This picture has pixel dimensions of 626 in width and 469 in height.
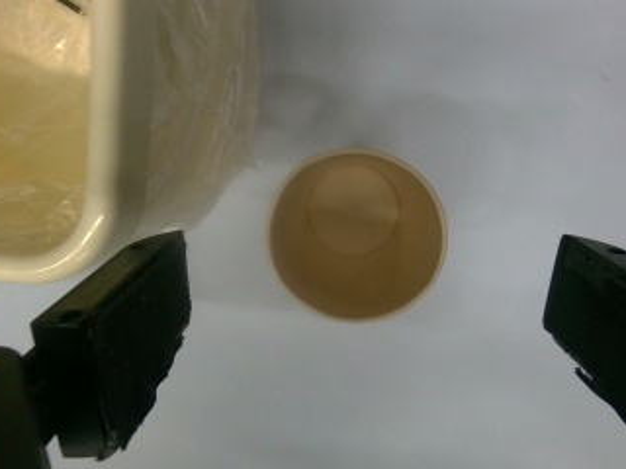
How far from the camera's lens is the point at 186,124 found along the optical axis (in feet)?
0.46

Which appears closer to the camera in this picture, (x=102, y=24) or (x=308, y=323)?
(x=102, y=24)

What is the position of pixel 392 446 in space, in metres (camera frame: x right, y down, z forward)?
(0.054, 0.143, 0.284)

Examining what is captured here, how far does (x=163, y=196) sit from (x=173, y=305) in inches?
2.32

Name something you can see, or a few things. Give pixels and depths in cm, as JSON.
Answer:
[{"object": "cup", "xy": [357, 235], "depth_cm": 25.2}]

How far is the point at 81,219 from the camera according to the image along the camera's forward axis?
0.11 metres

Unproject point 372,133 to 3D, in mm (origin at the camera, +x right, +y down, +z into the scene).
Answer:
(34, -57, 240)

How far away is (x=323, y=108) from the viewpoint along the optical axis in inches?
9.44

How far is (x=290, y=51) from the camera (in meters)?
0.23

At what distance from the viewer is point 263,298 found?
0.27m

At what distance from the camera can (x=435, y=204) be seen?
0.17m

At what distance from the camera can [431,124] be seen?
237 millimetres

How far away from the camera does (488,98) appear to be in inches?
9.11

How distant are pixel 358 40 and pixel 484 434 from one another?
0.26m

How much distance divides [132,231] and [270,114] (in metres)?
0.14

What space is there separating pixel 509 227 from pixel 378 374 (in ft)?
0.40

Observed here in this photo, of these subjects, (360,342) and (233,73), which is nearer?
(233,73)

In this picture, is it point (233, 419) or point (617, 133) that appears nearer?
point (617, 133)
